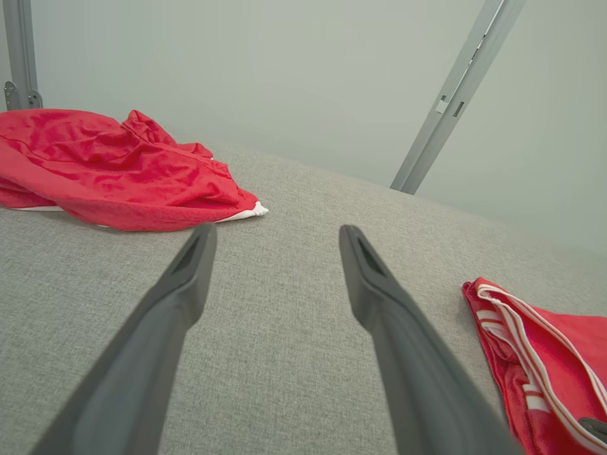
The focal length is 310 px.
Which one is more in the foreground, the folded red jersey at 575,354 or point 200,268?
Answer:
Should be point 200,268.
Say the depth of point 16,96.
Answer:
I'd say 0.69 m.
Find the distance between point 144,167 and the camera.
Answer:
Close to 0.28 m.
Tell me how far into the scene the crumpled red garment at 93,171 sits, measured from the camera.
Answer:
0.27 m.
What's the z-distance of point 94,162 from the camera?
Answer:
It's roughly 0.29 m from the lens.
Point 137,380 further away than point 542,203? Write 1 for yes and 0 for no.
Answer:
0
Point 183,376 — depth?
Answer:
0.18 m, roughly.
